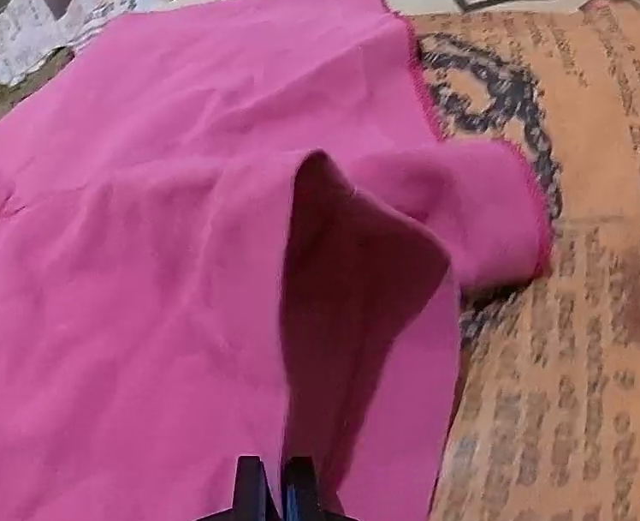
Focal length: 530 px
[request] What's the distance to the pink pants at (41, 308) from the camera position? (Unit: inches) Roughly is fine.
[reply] 6 in
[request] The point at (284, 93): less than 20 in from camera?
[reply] yes
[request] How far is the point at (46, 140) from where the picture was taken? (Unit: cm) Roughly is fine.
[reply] 21 cm
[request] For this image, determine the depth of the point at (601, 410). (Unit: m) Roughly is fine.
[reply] 0.12 m
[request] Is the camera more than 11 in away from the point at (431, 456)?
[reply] no
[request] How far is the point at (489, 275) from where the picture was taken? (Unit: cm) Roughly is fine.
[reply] 15 cm
